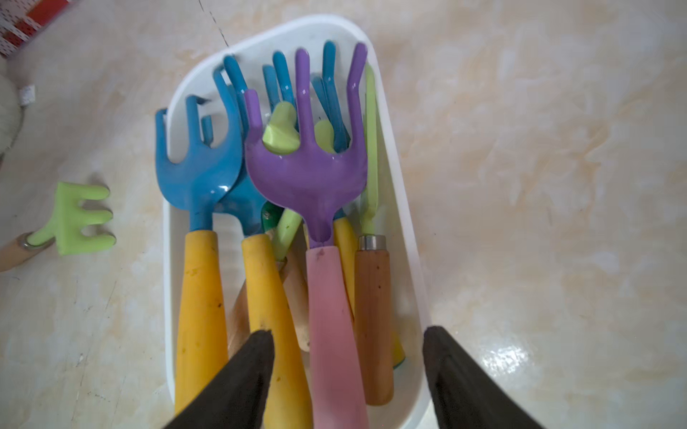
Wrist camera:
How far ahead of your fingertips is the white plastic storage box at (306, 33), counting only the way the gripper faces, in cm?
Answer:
14.3
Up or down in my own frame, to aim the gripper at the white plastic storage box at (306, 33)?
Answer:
up
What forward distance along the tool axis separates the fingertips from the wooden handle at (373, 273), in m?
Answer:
0.052
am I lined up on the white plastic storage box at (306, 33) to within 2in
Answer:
No.
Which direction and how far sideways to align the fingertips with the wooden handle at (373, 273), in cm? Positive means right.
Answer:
+1.6
